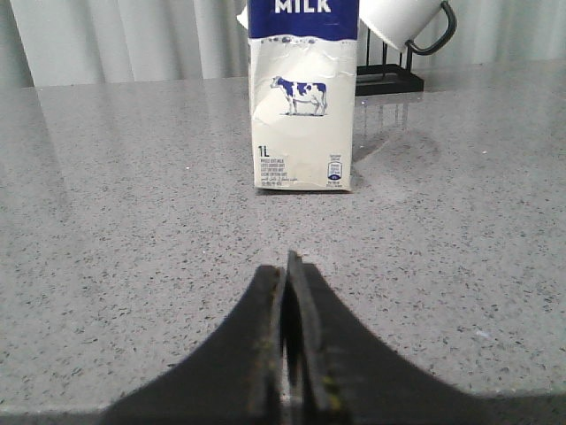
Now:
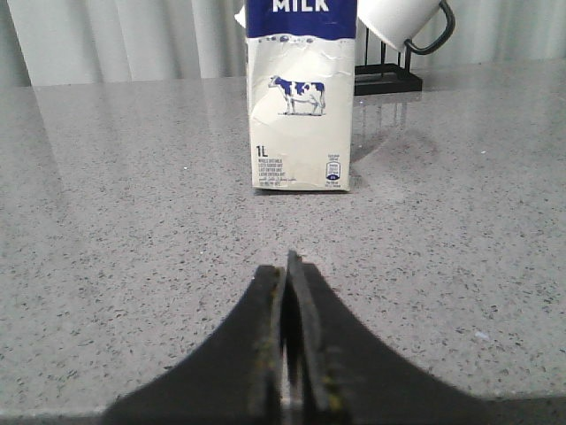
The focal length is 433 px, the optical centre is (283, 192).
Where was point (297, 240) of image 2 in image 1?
[299, 239]
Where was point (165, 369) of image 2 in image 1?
[169, 367]
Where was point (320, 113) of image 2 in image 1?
[322, 114]
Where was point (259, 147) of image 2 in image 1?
[261, 147]
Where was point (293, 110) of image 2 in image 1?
[294, 110]
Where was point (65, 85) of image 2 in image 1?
[68, 85]
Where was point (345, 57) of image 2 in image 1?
[347, 58]
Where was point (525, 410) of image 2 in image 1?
[525, 408]
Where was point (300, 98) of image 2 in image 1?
[302, 99]
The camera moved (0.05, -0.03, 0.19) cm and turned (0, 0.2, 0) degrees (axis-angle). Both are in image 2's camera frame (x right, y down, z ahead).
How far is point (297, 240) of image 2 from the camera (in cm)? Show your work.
Match in image 1: (299, 239)
Lens distortion: small
Without the rotation = (299, 239) rotated by (0, -0.2, 0) degrees = (297, 239)
Parallax in y = 239 - 240 = -1 px, too small to triangulate
Depth by eye ≈ 27.6 cm
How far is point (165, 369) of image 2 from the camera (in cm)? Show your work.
Match in image 1: (169, 367)
Lens distortion: small
Without the rotation = (169, 367) rotated by (0, -0.2, 0) degrees = (167, 367)
Parallax in x = 167 - 165 = 2 px, too small to triangulate
Depth by eye ≈ 18.8 cm
